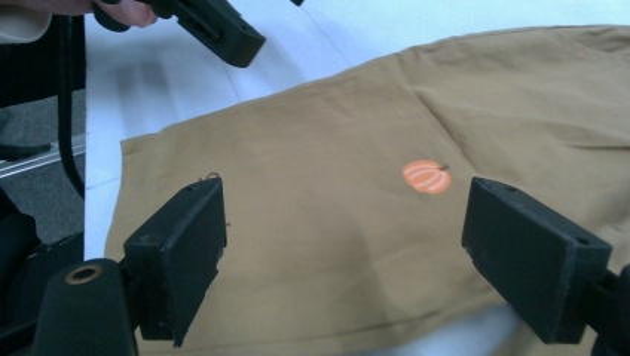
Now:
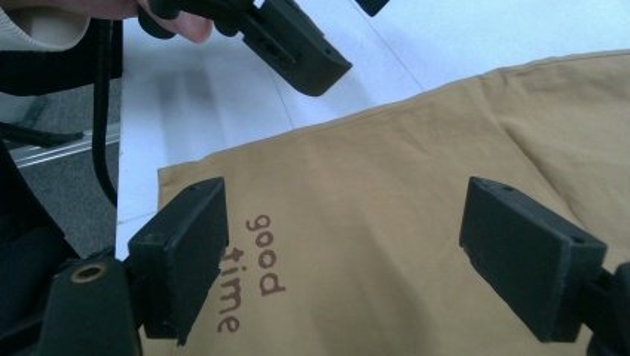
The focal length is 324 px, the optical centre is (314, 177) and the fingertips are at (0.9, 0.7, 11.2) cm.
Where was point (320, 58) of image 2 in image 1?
[238, 33]
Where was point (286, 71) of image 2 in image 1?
[213, 46]
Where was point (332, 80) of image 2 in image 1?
[253, 52]
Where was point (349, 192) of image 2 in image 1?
[287, 151]
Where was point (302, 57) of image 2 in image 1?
[224, 33]
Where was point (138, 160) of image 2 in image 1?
[103, 137]
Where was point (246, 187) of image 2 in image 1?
[199, 153]
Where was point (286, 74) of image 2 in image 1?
[214, 48]
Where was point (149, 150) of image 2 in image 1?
[112, 128]
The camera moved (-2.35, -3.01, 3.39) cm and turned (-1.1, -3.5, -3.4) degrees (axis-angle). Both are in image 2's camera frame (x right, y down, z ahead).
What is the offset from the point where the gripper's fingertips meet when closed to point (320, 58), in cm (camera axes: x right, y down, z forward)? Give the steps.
Same point in image 1: (238, 33)
Lens distortion: small
Corrected for the turn = (238, 33) rotated by (1.1, 3.5, 3.4) degrees = (267, 24)
Shift in x = 267 − 320 = -53 px
Pixels from centre = 267 − 314 = -47 px
Depth = (focal length × move right − pixels from centre × move ahead) / shift = (324 × (-2.35) − (-47) × 3.39) / (-53) = (-761.4 − (-159.33)) / (-53) = -602.07 / (-53) = 11.4 cm
Right of the camera = (x − centre x) × depth / focal length = (320 − 314) × 11.4 / 324 = 0.2 cm
Down from the camera = (y − centre y) × depth / focal length = (58 − 177) × 11.4 / 324 = -4.2 cm
From the fingertips = (right, down, depth) − fingertips = (0.2, -4.2, 11.4) − (0.9, 0.7, 11.2) = (-0.7, -4.9, 0.2) cm
Is that point where the fingertips would close? no
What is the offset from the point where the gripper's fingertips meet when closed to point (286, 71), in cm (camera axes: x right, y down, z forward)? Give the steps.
Same point in image 1: (213, 46)
Lens distortion: small
Corrected for the turn = (213, 46) rotated by (1.1, 3.5, 3.4) degrees = (242, 36)
Shift in x = 242 − 286 = -44 px
Pixels from centre = 242 − 314 = -72 px
Depth = (focal length × move right − pixels from centre × move ahead) / shift = (324 × (-2.35) − (-72) × 3.39) / (-44) = (-761.4 − (-244.08)) / (-44) = -517.32 / (-44) = 11.8 cm
Right of the camera = (x − centre x) × depth / focal length = (286 − 314) × 11.8 / 324 = -1.0 cm
Down from the camera = (y − centre y) × depth / focal length = (71 − 177) × 11.8 / 324 = -3.9 cm
From the fingertips = (right, down, depth) − fingertips = (-1.0, -3.9, 11.8) − (0.9, 0.7, 11.2) = (-1.9, -4.6, 0.6) cm
Is that point where the fingertips would close? no
